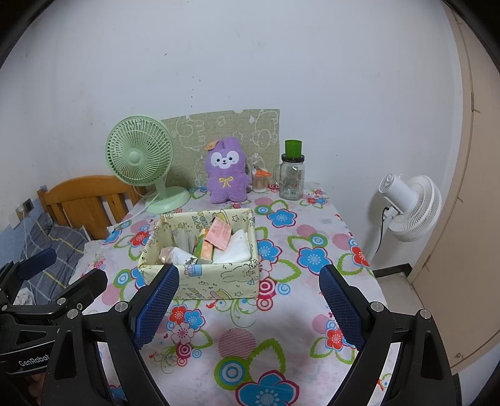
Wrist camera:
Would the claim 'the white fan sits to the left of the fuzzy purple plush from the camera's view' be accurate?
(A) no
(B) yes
(A)
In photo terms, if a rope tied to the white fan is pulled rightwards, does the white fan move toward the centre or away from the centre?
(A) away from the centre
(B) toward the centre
(A)
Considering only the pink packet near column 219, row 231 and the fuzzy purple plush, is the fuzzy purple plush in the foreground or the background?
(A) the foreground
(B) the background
(B)
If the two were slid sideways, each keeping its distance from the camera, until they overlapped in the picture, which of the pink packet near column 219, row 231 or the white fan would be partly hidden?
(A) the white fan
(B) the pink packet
(A)
